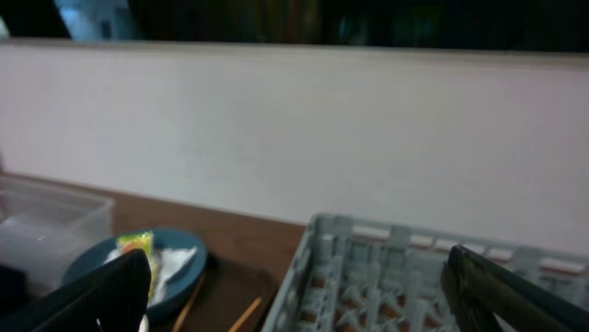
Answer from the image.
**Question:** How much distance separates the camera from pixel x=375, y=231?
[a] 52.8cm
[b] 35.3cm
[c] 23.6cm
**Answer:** [a] 52.8cm

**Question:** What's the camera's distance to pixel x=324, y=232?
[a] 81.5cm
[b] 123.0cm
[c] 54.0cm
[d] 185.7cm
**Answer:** [c] 54.0cm

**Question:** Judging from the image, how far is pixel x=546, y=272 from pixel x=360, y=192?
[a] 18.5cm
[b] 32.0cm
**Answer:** [b] 32.0cm

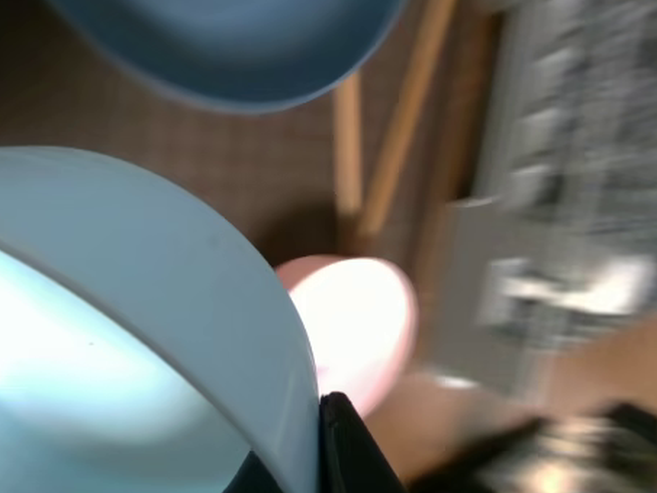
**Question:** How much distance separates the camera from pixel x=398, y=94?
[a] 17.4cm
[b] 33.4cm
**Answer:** [b] 33.4cm

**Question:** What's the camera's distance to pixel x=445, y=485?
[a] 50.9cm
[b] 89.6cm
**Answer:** [a] 50.9cm

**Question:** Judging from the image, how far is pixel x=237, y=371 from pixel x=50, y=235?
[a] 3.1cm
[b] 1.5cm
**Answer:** [a] 3.1cm

